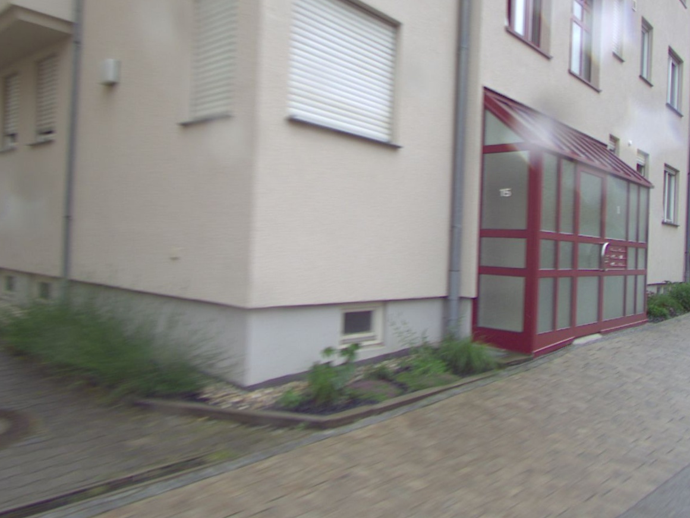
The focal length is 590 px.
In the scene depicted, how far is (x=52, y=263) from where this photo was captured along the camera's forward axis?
275 inches

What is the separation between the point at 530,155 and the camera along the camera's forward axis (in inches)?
259

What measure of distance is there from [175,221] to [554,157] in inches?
166

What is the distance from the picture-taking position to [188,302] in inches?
209

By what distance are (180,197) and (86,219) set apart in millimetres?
1880

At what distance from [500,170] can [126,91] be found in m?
4.21

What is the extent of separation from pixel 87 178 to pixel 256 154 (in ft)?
9.64

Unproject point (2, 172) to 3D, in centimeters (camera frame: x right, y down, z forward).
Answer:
(-504, -122, 833)

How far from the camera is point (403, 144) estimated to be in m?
6.17

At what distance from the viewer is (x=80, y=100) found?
668 centimetres

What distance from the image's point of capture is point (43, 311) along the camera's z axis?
563 cm

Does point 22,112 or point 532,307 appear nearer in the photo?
point 532,307

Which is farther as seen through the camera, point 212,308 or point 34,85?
point 34,85

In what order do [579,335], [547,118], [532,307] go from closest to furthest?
1. [532,307]
2. [579,335]
3. [547,118]

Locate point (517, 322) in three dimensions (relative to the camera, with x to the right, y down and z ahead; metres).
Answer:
(1.89, 0.67, 6.70)

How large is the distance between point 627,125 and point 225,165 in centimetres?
971

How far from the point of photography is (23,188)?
7775 millimetres

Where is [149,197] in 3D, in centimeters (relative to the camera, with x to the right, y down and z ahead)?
(-192, -58, 566)

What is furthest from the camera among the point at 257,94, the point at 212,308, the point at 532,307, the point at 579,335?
the point at 579,335

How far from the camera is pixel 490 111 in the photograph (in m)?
7.12

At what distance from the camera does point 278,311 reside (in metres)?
4.97

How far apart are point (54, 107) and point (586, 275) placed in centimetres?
710

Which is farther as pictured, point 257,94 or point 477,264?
point 477,264
